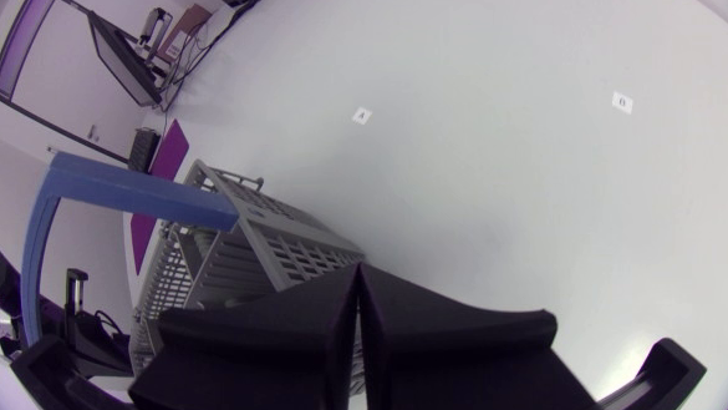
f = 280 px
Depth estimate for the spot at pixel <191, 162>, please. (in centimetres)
It's about 45.6cm away.
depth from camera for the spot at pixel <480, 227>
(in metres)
The spot at pixel <480, 227> sits about 0.178m away.
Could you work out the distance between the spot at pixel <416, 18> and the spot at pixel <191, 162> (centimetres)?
It comes to 44.9cm.
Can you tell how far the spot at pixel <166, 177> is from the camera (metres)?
Looks like 0.524m.
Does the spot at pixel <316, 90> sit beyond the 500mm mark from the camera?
Nope
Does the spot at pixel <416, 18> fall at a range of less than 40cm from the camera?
Yep
